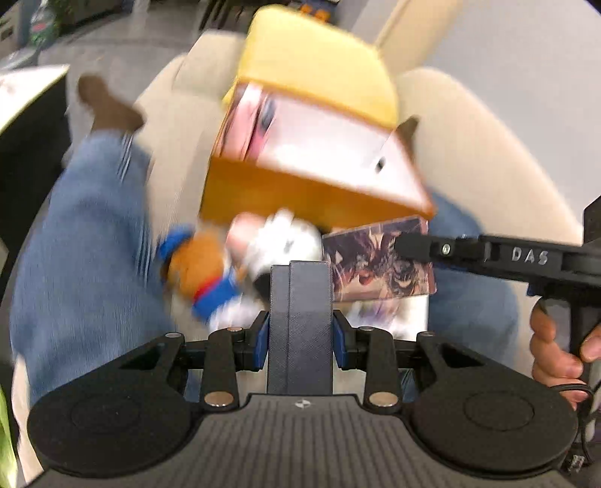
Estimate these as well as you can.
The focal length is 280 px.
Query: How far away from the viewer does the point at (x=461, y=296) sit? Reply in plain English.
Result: 337 millimetres, roughly.
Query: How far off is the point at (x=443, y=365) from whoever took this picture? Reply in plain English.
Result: It's about 70 millimetres away.
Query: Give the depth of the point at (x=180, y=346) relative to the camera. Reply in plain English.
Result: I'd say 86 millimetres.
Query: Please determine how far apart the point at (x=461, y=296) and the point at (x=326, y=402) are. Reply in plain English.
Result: I get 349 millimetres.
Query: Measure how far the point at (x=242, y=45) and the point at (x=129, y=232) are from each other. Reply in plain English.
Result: Around 590 millimetres.
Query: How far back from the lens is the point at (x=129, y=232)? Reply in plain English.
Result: I'd estimate 216 millimetres.
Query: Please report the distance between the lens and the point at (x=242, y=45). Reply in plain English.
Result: The point at (x=242, y=45) sits about 540 millimetres away.
